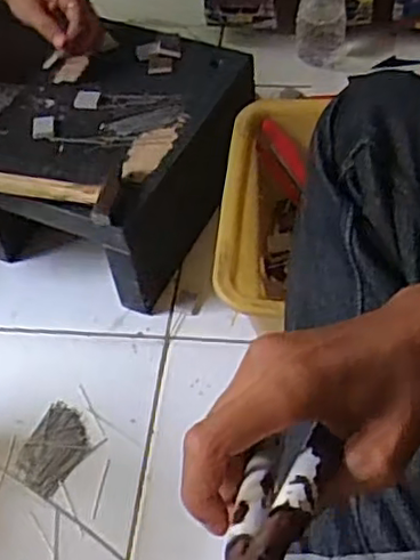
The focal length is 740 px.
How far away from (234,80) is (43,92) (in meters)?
0.20

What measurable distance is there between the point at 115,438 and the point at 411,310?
39.7 cm

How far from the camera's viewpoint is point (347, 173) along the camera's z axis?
0.52 m

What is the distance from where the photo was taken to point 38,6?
733mm

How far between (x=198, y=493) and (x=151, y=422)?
1.269ft

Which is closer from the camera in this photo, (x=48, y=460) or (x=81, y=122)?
(x=48, y=460)

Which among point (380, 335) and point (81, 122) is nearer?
point (380, 335)

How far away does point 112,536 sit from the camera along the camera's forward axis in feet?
2.08

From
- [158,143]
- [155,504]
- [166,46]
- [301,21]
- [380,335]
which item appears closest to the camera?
[380,335]

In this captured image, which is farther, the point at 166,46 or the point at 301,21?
the point at 301,21

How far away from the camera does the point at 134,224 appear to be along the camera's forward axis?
2.334 ft

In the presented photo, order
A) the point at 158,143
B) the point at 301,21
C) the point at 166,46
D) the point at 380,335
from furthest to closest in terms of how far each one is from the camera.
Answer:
the point at 301,21 → the point at 166,46 → the point at 158,143 → the point at 380,335

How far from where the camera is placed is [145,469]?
2.191 ft

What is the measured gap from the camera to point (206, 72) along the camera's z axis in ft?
2.57

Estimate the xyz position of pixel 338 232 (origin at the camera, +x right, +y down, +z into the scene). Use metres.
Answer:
(0.093, -0.035, 0.529)

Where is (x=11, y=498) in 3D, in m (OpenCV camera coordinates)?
(-0.170, 0.188, 0.656)

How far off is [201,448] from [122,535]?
36.5 centimetres

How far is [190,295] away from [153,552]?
25.3 cm

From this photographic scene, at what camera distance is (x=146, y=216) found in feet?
2.36

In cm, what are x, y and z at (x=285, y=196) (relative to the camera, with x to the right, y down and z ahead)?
(8.3, -9.1, 79.5)

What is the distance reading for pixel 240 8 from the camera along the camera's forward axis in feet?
3.24

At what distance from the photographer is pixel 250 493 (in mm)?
330

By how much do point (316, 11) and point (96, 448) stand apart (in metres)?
0.60
